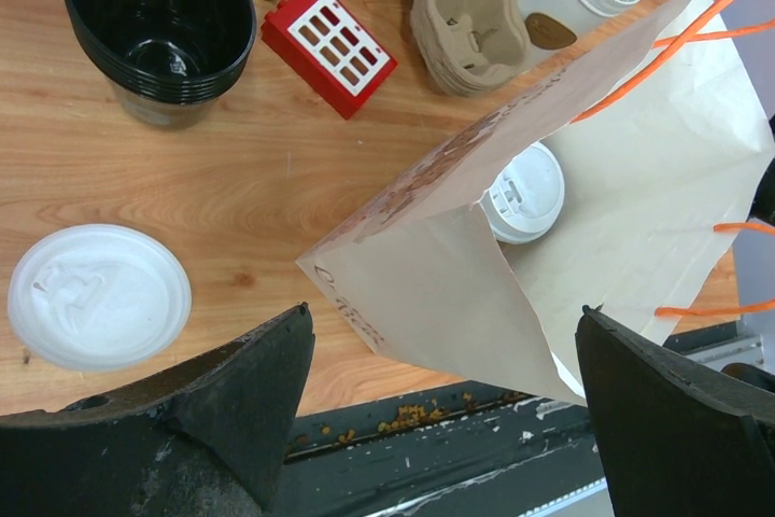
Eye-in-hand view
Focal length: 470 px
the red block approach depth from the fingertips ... 306 mm.
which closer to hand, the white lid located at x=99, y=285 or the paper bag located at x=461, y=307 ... The paper bag.
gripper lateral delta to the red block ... Left by 110 mm.
